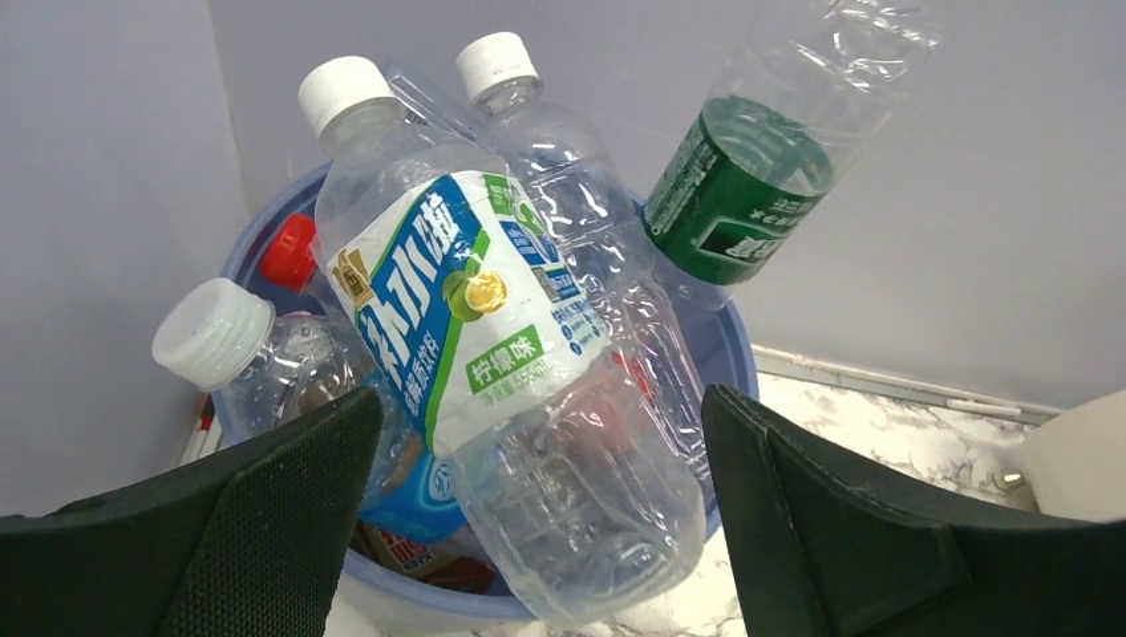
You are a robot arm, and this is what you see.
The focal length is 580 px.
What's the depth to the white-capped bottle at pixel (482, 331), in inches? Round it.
Approx. 6 inches.

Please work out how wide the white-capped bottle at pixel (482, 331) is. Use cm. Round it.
Approx. 7 centimetres.

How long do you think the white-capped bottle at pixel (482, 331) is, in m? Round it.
Approx. 0.19 metres.

